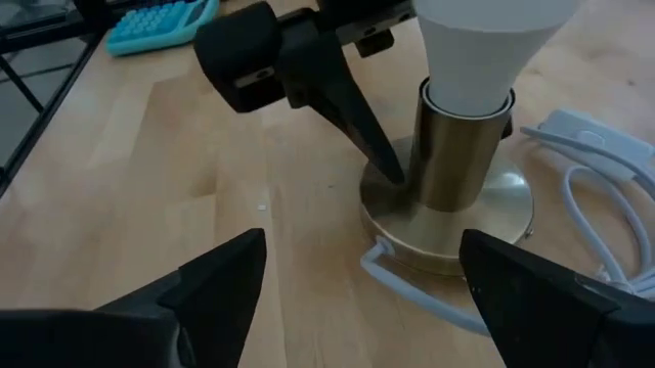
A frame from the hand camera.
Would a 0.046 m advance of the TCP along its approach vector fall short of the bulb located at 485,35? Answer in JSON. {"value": false}
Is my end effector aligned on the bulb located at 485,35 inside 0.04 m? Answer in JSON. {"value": false}
